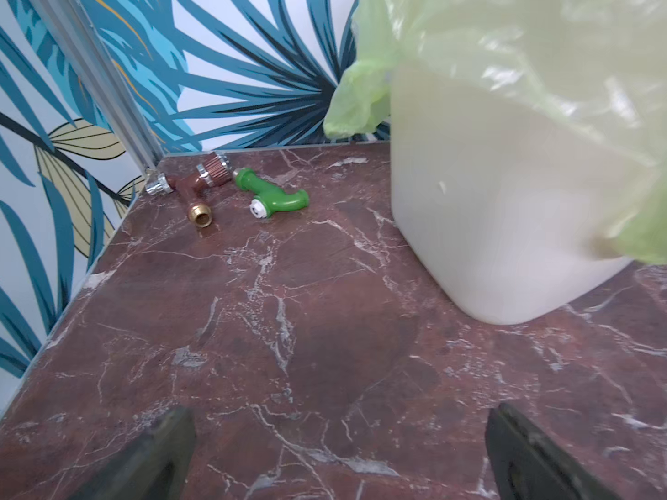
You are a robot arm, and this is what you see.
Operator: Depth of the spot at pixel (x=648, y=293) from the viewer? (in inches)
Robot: 10.4 inches
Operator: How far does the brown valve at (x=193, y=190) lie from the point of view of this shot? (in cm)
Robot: 38.4 centimeters
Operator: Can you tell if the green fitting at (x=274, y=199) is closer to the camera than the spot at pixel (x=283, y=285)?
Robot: no
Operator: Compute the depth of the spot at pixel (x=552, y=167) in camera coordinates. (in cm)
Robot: 13.2 centimeters
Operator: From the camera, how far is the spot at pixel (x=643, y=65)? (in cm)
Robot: 8.0 centimeters
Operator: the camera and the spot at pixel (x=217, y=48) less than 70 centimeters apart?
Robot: yes
